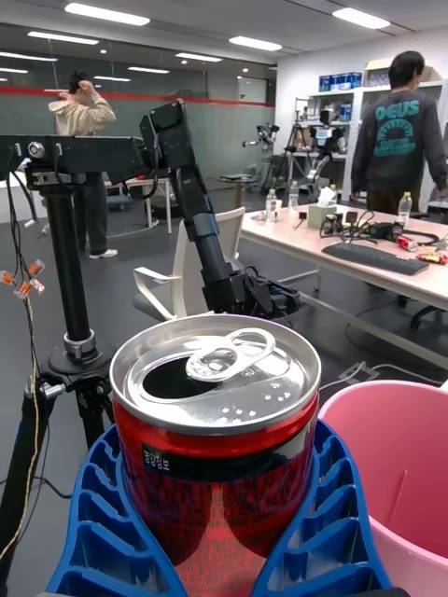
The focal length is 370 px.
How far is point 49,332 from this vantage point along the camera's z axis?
101.03 inches

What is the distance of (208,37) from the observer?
6077 millimetres

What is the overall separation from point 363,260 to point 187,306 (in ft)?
2.81

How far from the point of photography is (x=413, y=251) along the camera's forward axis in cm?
172.1

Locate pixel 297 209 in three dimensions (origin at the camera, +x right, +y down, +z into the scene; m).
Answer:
(0.541, -0.659, 2.652)

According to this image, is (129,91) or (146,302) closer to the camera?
(146,302)

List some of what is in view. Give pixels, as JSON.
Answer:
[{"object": "can", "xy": [216, 438]}]

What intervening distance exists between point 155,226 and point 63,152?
5.13 metres

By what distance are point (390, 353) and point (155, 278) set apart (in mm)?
1540

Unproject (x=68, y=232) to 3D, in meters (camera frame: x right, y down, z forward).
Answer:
(-0.200, -0.088, 0.475)

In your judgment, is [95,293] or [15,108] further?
[15,108]

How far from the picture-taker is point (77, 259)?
1.639ft

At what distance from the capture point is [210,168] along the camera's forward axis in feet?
23.52

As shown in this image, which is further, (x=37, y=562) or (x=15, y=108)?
(x=15, y=108)

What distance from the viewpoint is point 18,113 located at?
17.988 ft

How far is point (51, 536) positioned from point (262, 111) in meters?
7.92

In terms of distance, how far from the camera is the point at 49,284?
338.4cm

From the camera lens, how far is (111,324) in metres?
2.67
